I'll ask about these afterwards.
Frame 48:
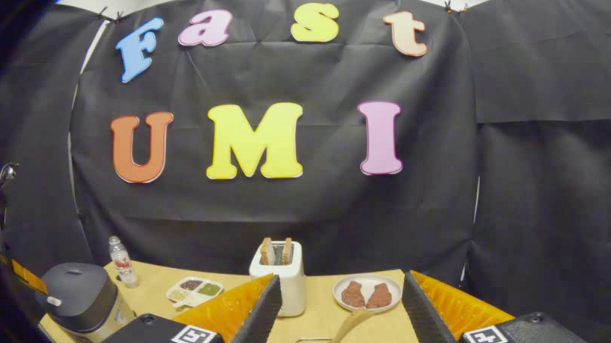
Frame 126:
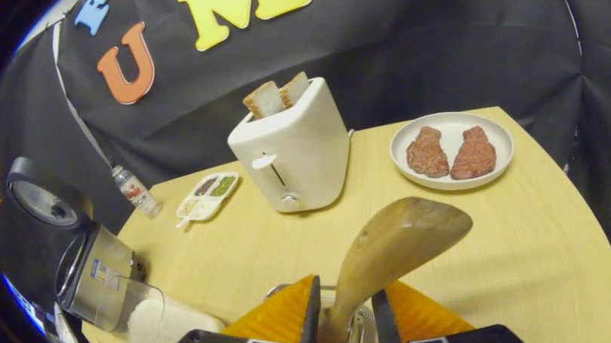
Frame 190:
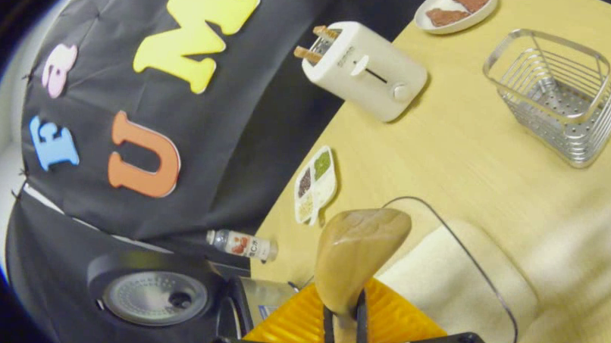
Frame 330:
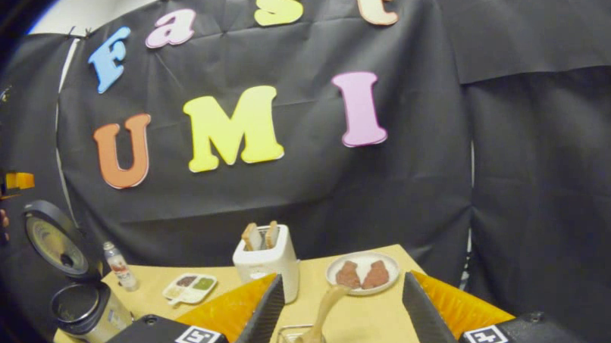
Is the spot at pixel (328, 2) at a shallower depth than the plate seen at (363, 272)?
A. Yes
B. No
B.
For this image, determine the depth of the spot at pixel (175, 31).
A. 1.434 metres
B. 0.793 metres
B.
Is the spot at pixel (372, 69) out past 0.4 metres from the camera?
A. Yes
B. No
A.
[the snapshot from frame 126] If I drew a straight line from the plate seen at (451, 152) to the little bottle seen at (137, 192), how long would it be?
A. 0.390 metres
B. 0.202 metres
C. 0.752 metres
C.
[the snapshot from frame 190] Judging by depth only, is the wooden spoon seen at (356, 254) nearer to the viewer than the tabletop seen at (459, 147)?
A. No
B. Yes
B.
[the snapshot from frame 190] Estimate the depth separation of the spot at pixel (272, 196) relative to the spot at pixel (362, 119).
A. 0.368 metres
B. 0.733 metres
A.
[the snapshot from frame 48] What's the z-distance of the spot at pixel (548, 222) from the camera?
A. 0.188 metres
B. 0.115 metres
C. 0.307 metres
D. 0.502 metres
D.
